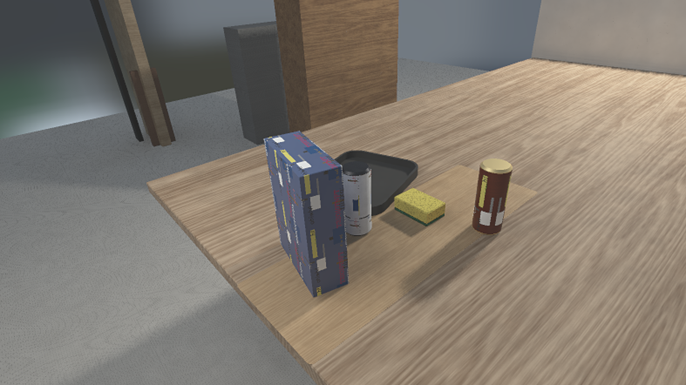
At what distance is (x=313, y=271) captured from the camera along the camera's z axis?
56.1 cm

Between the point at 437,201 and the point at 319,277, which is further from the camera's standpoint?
the point at 437,201

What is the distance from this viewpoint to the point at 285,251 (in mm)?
685

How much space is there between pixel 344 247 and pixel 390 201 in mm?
257

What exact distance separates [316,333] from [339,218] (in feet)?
0.527

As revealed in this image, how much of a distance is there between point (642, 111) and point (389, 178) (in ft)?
3.115

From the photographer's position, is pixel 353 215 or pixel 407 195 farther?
pixel 407 195

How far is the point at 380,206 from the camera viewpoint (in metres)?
0.771

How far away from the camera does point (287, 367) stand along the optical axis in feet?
4.634

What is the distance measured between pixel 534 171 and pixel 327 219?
0.616 metres

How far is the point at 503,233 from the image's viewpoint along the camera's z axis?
27.57 inches

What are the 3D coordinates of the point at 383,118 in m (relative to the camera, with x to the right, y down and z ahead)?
(0.136, -0.248, 1.284)

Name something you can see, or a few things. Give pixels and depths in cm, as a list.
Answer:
- box [309, 210]: 51.1 cm
- can [357, 198]: 67.1 cm
- sponge [419, 206]: 73.6 cm

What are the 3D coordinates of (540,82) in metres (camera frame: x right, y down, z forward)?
(0.835, -0.464, 1.592)

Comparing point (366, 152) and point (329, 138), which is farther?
point (329, 138)

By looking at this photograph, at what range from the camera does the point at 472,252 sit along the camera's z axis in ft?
2.164

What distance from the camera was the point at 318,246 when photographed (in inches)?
21.46

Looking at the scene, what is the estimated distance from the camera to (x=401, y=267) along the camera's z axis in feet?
2.080
